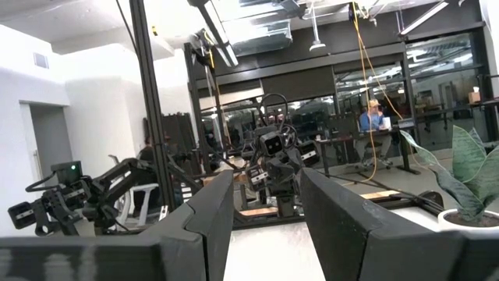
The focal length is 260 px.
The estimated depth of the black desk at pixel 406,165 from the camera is three hundred eighty-four centimetres.
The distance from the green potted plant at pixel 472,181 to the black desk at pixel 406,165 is four hundred three centimetres.
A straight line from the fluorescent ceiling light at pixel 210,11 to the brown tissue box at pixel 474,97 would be four hundred four centimetres long.
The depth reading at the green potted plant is thirty-nine centimetres.
